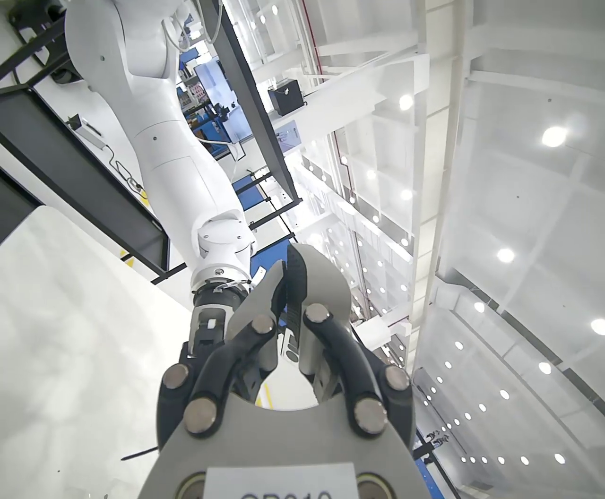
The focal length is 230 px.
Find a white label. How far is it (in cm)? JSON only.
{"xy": [318, 480], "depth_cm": 4.8}
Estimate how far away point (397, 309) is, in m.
5.25
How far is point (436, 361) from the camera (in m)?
5.11
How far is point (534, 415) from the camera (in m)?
3.12
